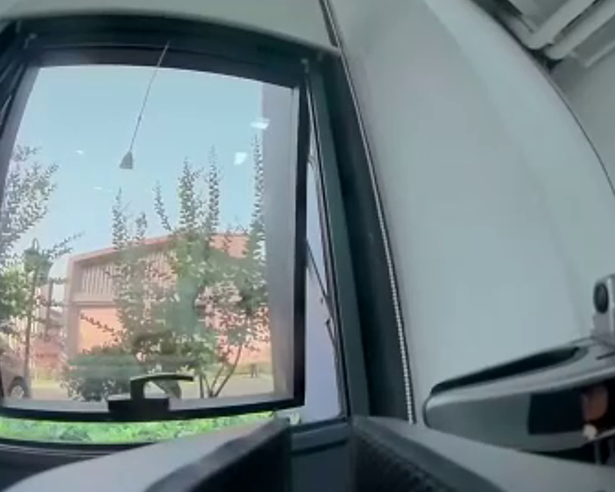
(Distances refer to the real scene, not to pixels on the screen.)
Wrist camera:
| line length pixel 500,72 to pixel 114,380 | 76.8 centimeters |
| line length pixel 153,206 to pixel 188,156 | 12.9 centimeters |
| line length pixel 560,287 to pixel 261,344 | 51.1 centimeters |
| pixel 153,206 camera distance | 52.1 centimeters |
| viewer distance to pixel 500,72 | 26.5 centimeters |
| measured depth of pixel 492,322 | 24.2 centimeters |
